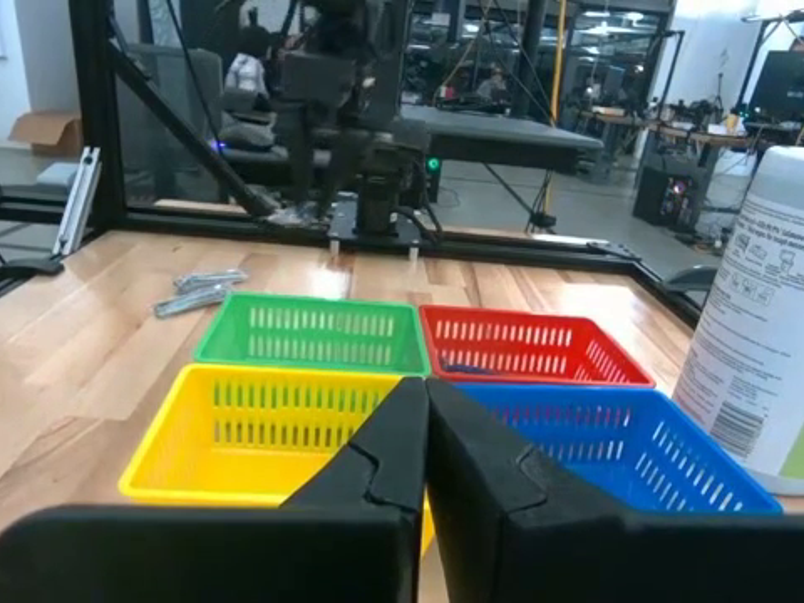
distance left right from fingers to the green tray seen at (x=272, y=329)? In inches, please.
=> It comes to 3.9 in left.
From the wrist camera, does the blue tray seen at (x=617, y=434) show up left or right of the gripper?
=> Right, as far as I can tell.
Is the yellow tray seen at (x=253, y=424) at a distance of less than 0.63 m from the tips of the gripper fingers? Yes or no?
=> yes
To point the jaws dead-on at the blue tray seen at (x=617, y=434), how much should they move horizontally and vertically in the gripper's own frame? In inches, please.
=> The alignment correction needed for the blue tray seen at (x=617, y=434) in the gripper's frame is 5.7 in right and 5.9 in down.
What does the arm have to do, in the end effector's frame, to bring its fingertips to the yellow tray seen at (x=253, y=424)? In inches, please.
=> Shift 3.6 in left, 5.3 in down and 7.8 in forward.
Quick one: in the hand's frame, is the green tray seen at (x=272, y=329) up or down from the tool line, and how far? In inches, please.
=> The TCP, moving up or down in the gripper's own frame to center on the green tray seen at (x=272, y=329), needs to go 4.6 in down.
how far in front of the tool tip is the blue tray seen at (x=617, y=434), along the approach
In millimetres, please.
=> It's 210 mm.
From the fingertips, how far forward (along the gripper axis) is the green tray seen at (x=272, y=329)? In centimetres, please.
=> Roughly 31.2 cm.
